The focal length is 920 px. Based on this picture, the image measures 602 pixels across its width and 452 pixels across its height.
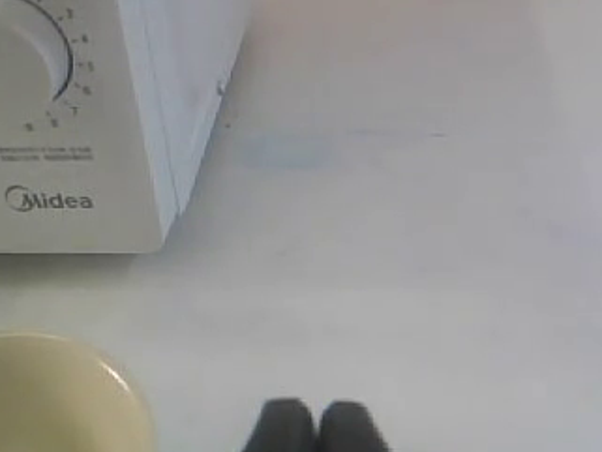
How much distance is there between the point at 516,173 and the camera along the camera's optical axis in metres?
0.45

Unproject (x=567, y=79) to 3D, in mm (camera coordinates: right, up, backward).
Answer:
(151, 83, -524)

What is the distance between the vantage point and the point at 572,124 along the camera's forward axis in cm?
48.2

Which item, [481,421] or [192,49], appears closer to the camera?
[481,421]

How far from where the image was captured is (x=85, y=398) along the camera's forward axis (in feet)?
0.92

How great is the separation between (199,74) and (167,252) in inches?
3.93

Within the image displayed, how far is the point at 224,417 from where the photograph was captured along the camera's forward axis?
0.33 meters

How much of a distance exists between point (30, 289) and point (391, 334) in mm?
157

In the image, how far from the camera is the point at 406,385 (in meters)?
0.34

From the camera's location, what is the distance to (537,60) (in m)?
0.55

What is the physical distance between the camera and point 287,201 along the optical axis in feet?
1.45

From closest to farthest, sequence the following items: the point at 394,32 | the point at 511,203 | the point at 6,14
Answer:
the point at 6,14 → the point at 511,203 → the point at 394,32

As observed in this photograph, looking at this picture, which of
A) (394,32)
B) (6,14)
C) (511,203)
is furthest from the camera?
(394,32)

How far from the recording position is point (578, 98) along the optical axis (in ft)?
1.66

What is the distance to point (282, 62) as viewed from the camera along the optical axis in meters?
0.57

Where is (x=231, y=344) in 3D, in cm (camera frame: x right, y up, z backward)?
(-2.7, -4.6, -36.1)

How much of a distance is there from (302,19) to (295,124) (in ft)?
0.48

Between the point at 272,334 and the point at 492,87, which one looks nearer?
the point at 272,334

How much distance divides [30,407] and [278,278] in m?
0.13

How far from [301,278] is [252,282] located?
21mm

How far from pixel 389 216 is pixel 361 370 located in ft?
0.33

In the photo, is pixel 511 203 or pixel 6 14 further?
pixel 511 203

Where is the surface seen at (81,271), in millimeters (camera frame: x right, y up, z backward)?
(-96, -20, -405)
